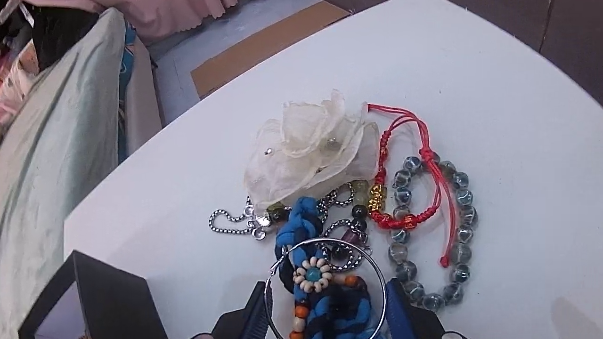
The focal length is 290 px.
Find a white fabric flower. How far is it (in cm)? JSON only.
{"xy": [319, 147], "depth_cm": 12.6}
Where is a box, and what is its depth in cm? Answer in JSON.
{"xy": [107, 304], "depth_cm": 10.4}
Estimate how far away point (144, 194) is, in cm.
18.6
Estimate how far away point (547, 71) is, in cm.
15.1
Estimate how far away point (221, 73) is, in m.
0.99
